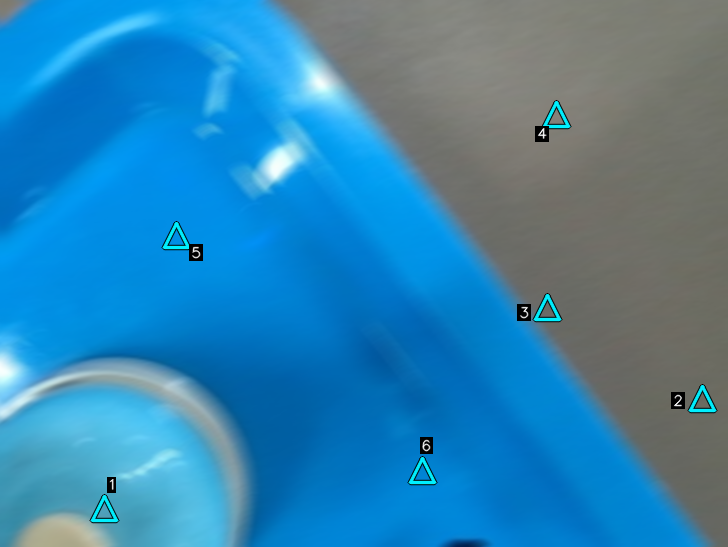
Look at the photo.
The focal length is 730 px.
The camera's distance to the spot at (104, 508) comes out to 136mm.
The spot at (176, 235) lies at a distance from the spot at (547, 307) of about 90mm.
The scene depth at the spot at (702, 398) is 187mm.
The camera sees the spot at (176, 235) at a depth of 168mm.
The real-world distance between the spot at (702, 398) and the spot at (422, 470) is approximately 70mm.
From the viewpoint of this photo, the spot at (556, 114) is 177mm away.
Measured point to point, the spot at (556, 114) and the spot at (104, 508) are 132mm apart.
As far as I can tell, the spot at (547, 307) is 180mm from the camera.
